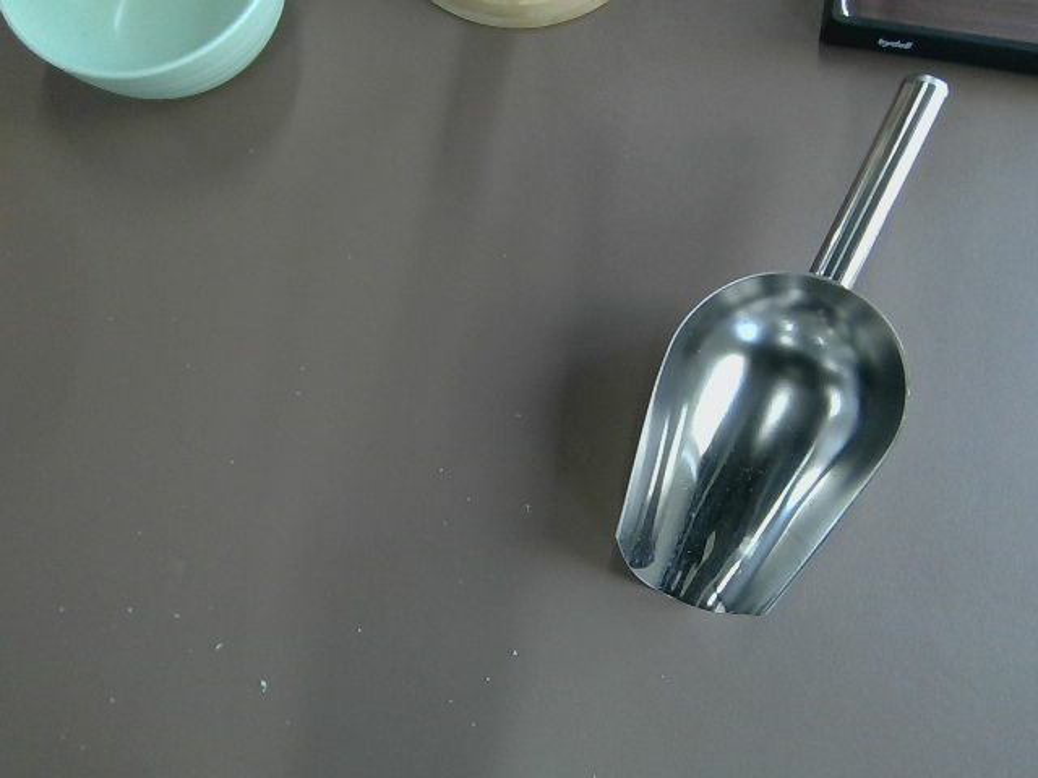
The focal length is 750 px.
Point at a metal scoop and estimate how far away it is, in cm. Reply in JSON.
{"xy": [776, 406], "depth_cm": 32.3}
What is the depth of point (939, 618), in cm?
32.4
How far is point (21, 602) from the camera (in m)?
0.345
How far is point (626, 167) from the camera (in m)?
0.365
